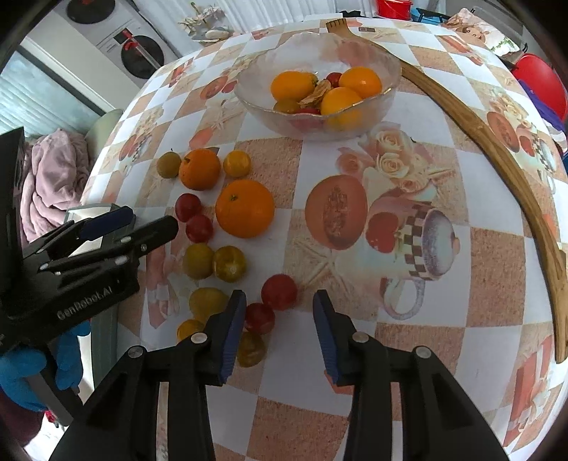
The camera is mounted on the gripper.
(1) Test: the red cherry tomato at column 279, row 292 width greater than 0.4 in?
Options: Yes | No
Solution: Yes
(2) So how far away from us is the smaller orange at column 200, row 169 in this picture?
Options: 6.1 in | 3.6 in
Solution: 6.1 in
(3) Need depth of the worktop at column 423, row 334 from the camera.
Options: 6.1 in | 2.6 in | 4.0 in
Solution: 4.0 in
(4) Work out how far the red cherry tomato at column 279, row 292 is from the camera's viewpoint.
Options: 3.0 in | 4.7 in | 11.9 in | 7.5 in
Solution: 4.7 in
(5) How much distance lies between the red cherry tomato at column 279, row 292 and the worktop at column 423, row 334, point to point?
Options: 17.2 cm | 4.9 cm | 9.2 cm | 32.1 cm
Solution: 9.2 cm
